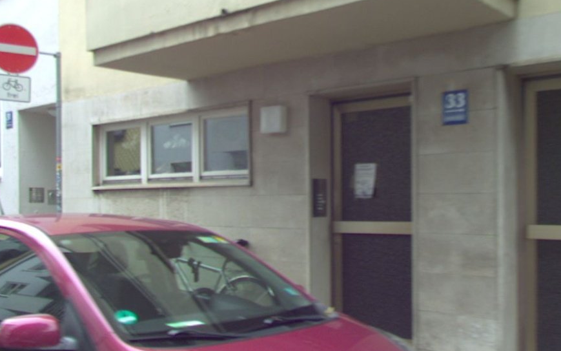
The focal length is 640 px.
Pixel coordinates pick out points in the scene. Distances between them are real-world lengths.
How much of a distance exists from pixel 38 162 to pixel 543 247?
7498 millimetres

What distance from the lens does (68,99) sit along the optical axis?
26.8ft

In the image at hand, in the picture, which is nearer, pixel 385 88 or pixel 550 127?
pixel 550 127

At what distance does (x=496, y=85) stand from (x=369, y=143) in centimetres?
130

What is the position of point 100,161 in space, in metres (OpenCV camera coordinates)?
(-2.21, -0.17, 7.89)

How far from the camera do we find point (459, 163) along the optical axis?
15.9 ft

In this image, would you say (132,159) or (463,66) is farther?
(132,159)

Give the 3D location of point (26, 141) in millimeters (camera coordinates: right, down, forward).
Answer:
(-3804, -498, 9598)

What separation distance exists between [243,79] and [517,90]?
8.53 ft

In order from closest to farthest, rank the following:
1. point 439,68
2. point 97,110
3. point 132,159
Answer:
point 439,68 < point 97,110 < point 132,159

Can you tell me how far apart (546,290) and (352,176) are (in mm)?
1915

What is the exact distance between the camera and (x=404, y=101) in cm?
548

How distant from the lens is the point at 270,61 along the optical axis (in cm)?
602

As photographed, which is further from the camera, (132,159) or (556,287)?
(132,159)

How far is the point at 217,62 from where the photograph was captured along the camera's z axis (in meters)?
5.97

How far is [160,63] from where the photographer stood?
5.96 meters

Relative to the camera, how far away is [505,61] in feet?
15.5

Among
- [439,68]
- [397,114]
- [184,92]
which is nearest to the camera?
[439,68]

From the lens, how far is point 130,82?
7.40m

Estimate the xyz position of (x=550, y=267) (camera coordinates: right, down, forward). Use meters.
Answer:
(1.96, 0.65, 4.68)

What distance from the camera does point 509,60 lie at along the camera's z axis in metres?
4.67

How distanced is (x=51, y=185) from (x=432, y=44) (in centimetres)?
682

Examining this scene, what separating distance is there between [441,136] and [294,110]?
1.47 meters
